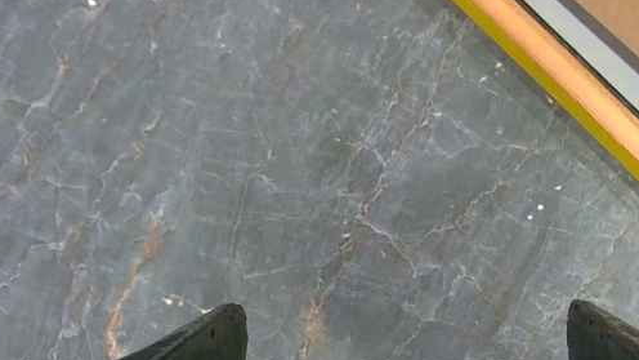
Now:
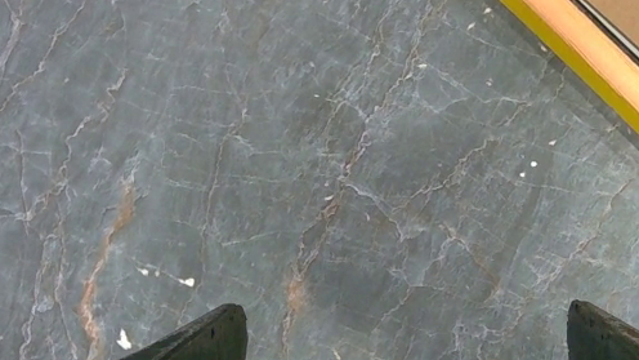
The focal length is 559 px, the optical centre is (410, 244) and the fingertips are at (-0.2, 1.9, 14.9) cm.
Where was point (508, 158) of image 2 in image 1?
[516, 201]
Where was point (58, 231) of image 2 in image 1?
[88, 261]
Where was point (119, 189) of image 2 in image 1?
[148, 222]
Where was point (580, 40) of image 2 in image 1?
[584, 94]
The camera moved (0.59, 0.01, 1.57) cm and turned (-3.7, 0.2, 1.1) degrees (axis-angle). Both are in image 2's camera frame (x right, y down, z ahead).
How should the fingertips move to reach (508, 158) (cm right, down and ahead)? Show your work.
In image 1: (516, 201)
Lens distortion: small
Without the rotation = (516, 201) rotated by (3.7, -0.2, -1.1) degrees = (514, 162)
Shift in x = 514 − 508 = 6 px, too small to triangulate
Estimated depth ≈ 27.2 cm
Right of the camera = (x − centre x) × depth ÷ focal length = (508 − 410) × 27.2 ÷ 559 = 4.8 cm
Down from the camera = (y − centre y) × depth ÷ focal length = (158 − 244) × 27.2 ÷ 559 = -4.2 cm
Offset = (right, down, depth) − fingertips = (4.8, -4.2, 27.2) − (-0.2, 1.9, 14.9) = (5.0, -6.1, 12.3) cm
If I closed now, would that point be between the fingertips? no
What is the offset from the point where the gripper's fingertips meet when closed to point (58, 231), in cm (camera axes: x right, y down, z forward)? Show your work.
In image 1: (88, 261)
Lens distortion: small
Without the rotation = (88, 261) rotated by (3.7, -0.2, -1.1) degrees = (86, 231)
Shift in x = 86 − 58 = 28 px
Pixels from centre = 86 − 410 = -324 px
Depth = (focal length × move right − pixels from centre × move ahead) ÷ shift = (559 × 0.59 − (-324) × 1.57) ÷ 28 = (329.81 − (-508.68)) ÷ 28 = 838.49 ÷ 28 = 29.9 cm
Right of the camera ≈ -19.0 cm
Down from the camera ≈ -0.7 cm
Offset = (right, down, depth) − fingertips = (-19.0, -0.7, 29.9) − (-0.2, 1.9, 14.9) = (-18.8, -2.6, 15.0) cm
If I closed now, would that point be between the fingertips? no
